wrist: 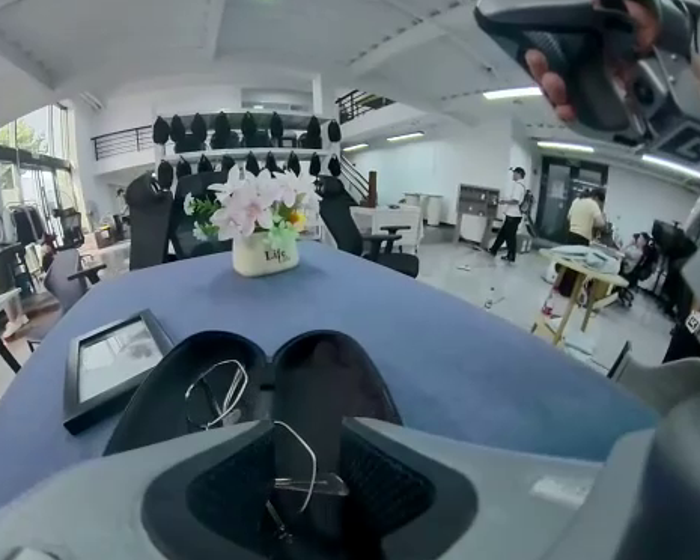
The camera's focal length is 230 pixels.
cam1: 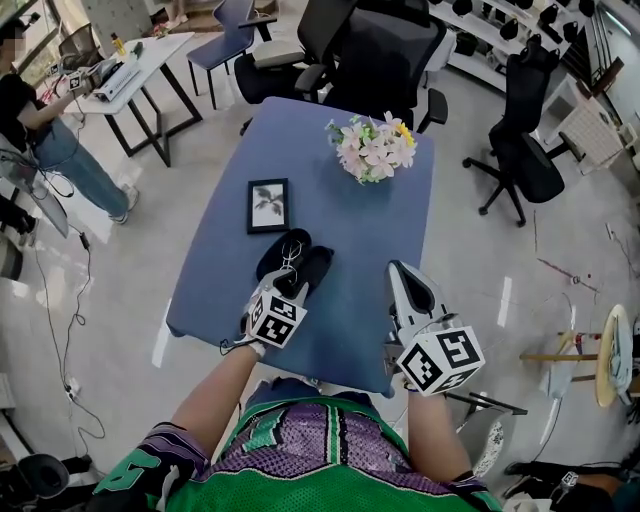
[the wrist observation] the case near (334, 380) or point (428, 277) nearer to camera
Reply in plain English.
Looking at the case near (334, 380) and point (428, 277), what sits nearer the lens is the case near (334, 380).
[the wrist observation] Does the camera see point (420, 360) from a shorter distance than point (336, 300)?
yes
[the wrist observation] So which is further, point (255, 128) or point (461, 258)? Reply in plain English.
Ranking point (255, 128) and point (461, 258) by depth, the farther comes out as point (461, 258).
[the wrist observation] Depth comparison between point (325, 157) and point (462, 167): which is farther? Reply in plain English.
Given point (325, 157) and point (462, 167), the farther one from the lens is point (462, 167).
